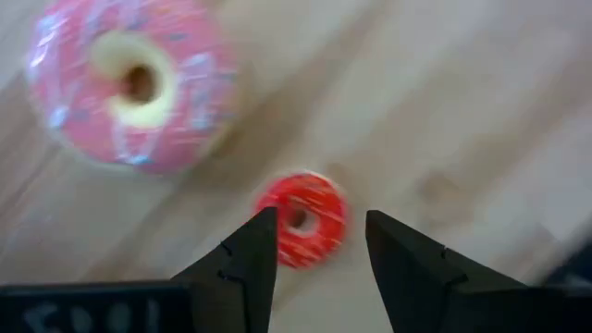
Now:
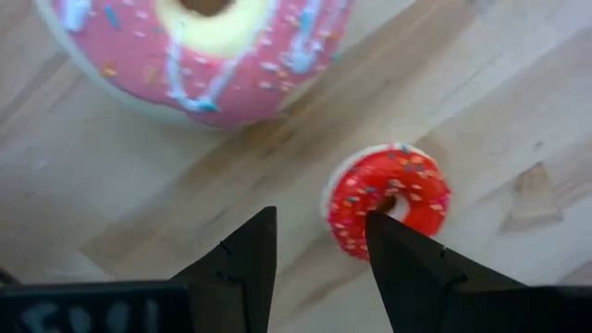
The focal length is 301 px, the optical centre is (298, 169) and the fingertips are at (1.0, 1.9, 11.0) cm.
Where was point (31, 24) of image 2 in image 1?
[34, 133]
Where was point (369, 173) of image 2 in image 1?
[277, 194]
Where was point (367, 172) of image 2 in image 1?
[276, 193]
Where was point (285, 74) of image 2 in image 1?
[193, 132]
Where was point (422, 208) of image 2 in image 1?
[327, 219]
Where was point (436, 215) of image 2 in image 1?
[338, 223]
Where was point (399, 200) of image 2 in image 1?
[308, 214]
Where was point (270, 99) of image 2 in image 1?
[187, 150]
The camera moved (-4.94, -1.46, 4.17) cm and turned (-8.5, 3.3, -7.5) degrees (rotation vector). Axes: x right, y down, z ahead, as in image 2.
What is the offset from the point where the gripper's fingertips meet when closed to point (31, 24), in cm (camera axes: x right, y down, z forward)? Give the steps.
Same point in image 1: (34, 133)
Lens distortion: small, but there's too little parallax to triangulate reliably
Estimated depth ~ 10.2 cm
Right of the camera ~ -9.2 cm
Down from the camera ~ -5.0 cm
Offset = (right, down, depth) - fingertips = (-9.2, -5.0, 10.2) - (1.0, 1.9, 11.0) = (-10.2, -6.9, -0.8) cm
Would closing now pinch that exact spot? no
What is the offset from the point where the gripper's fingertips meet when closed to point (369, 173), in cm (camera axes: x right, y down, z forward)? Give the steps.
Same point in image 1: (277, 194)
Lens distortion: small
With the camera's turn undone = (277, 194) rotated by (8.5, -3.3, 7.5) degrees = (259, 145)
Shift in x = 259 - 369 = -110 px
Pixels from centre = 259 - 298 = -39 px
Depth = (focal length * move right - pixels from centre * move ahead) / shift = (301 * (-4.94) - (-39) * 4.17) / (-110) = (-1486.94 - (-162.63)) / (-110) = -1324.31 / (-110) = 12.0 cm
Right of the camera = (x - centre x) * depth / focal length = (369 - 298) * 12.0 / 301 = 2.8 cm
Down from the camera = (y - centre y) * depth / focal length = (173 - 169) * 12.0 / 301 = 0.2 cm
Offset = (right, down, depth) - fingertips = (2.8, 0.2, 12.0) - (1.0, 1.9, 11.0) = (1.8, -1.7, 1.0) cm
Would closing now pinch that exact spot? no
